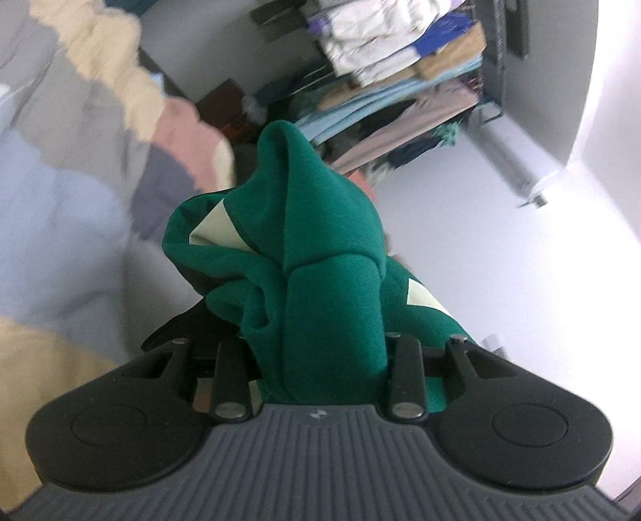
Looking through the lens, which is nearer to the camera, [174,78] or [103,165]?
[103,165]

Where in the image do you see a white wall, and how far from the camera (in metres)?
[481,260], 1.844 metres

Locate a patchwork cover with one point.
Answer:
(60, 200)

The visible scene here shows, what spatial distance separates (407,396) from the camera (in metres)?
0.065

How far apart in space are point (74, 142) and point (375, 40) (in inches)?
54.25

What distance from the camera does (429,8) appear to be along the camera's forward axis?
3.314ft

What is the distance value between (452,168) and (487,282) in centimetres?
102.4

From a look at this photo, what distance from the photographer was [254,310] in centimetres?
10.1

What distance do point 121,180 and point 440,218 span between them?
6.980ft

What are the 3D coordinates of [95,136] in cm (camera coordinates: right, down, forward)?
(-28.0, -14.7, 27.9)

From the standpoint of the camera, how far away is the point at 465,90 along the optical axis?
1.558m

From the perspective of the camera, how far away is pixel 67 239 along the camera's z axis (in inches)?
8.31

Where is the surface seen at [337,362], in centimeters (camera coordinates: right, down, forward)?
(0.6, 3.3, 8.6)

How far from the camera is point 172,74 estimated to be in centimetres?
200.6

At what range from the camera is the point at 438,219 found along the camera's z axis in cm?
208.9

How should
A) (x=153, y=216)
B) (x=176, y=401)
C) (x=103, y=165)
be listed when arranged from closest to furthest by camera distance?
(x=176, y=401)
(x=103, y=165)
(x=153, y=216)

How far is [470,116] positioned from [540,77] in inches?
33.07

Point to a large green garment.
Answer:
(321, 208)

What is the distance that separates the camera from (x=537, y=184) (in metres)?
1.791

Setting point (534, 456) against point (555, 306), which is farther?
point (555, 306)
